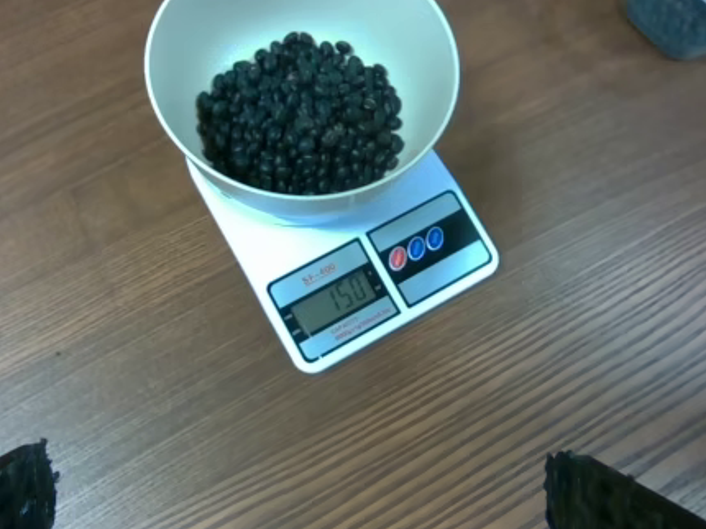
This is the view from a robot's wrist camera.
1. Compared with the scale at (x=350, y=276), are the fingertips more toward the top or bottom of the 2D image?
bottom
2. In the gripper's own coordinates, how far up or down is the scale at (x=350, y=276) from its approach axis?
down: 68 millimetres
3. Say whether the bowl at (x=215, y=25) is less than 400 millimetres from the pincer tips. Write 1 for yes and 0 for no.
1
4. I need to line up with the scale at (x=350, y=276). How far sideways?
right: 23 millimetres
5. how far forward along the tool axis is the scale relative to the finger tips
234 millimetres
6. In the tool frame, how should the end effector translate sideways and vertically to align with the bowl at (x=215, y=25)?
left: 60 millimetres and up: 74 millimetres
